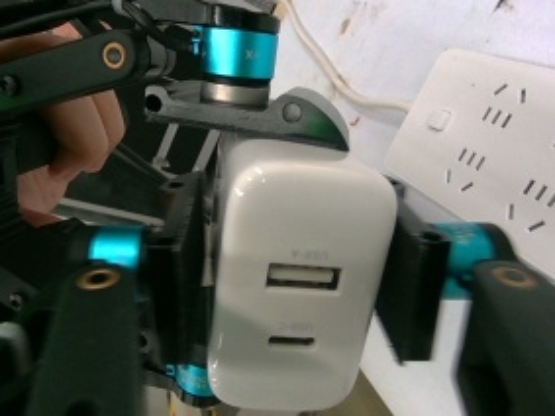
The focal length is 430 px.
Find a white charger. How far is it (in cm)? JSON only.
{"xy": [306, 207], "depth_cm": 5.3}
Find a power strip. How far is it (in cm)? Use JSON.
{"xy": [522, 146], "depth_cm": 21.1}
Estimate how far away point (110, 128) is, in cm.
16.2
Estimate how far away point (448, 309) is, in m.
0.255
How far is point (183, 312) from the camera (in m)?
0.092
